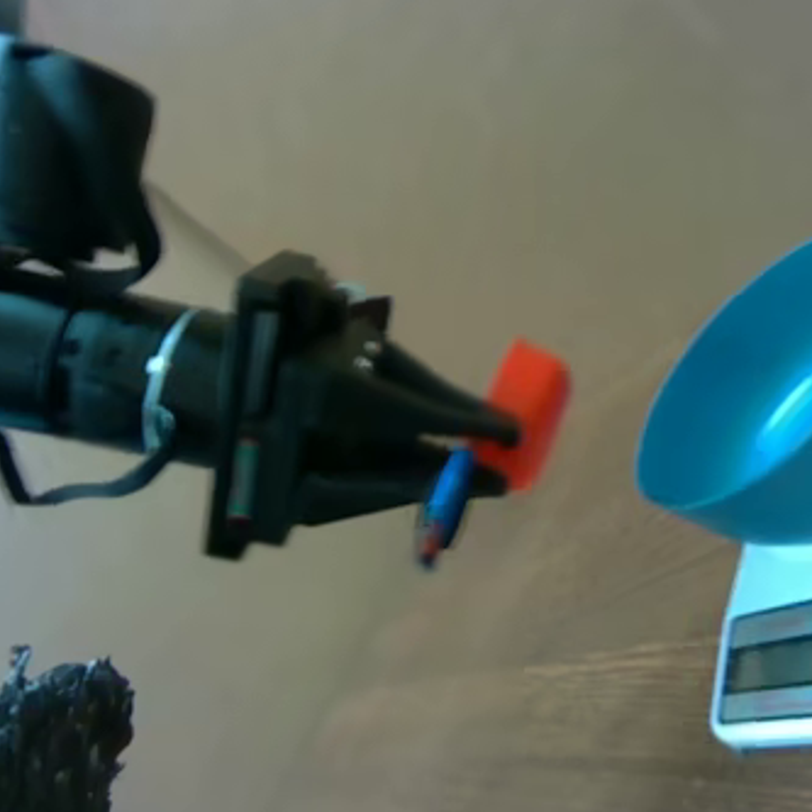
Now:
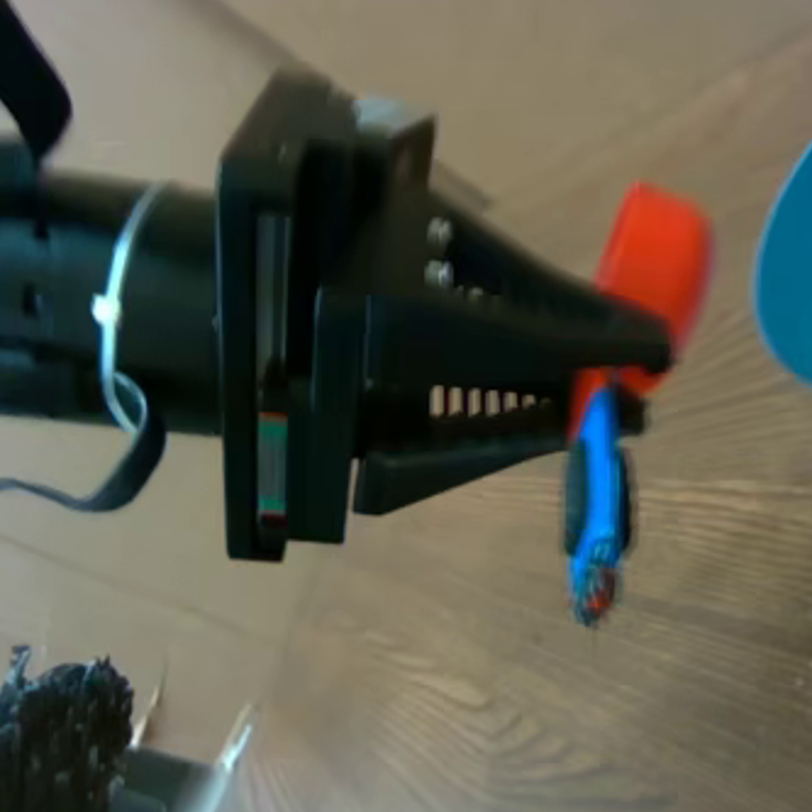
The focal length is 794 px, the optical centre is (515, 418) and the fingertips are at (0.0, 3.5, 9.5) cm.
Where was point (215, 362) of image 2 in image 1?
[216, 405]
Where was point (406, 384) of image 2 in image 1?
[334, 425]
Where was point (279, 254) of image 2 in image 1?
[265, 341]
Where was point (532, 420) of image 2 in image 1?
[420, 471]
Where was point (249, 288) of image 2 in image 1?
[244, 361]
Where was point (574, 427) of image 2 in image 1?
[448, 469]
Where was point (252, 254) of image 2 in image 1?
[248, 340]
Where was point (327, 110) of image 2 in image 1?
[311, 270]
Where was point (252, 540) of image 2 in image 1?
[223, 537]
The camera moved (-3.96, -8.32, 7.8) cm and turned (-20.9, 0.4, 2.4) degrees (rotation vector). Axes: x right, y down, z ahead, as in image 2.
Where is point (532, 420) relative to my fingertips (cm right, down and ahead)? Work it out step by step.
In image 1: (420, 471)
Lens distortion: small
Without the rotation = (420, 471) rotated by (20.9, -0.4, -2.4) degrees = (406, 178)
Parallax in y = 178 - 420 = -242 px
Pixels from centre = 178 - 418 = -240 px
Depth = (focal length * move down - pixels from centre * move ahead) / parallax = (794 * (-8.32) - (-240) * 7.8) / (-242) = (-6606.08 - (-1872)) / (-242) = -4734.08 / (-242) = 19.6 cm
Right of the camera = (x - centre x) * depth / focal length = (532 - 515) * 19.6 / 794 = 0.4 cm
Down from the camera = (y - centre y) * depth / focal length = (420 - 418) * 19.6 / 794 = 0.0 cm
From the fingertips = (right, down, depth) - fingertips = (0.4, 0.0, 19.6) - (0.0, 3.5, 9.5) = (0.4, -3.5, 10.1) cm
Would closing now pinch that exact spot? no
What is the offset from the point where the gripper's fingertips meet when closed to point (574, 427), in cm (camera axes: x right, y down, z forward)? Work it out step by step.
In image 1: (448, 469)
Lens distortion: small
Without the rotation = (448, 469) rotated by (20.9, -0.4, -2.4) degrees = (435, 175)
Parallax in y = 175 - 427 = -252 px
Pixels from centre = 175 - 418 = -243 px
Depth = (focal length * move down - pixels from centre * move ahead) / parallax = (794 * (-8.32) - (-243) * 7.8) / (-252) = (-6606.08 - (-1895.4)) / (-252) = -4710.68 / (-252) = 18.7 cm
Right of the camera = (x - centre x) * depth / focal length = (574 - 515) * 18.7 / 794 = 1.4 cm
Down from the camera = (y - centre y) * depth / focal length = (427 - 418) * 18.7 / 794 = 0.2 cm
From the fingertips = (right, down, depth) - fingertips = (1.4, 0.2, 18.7) - (0.0, 3.5, 9.5) = (1.4, -3.3, 9.2) cm
Would closing now pinch that exact spot? no
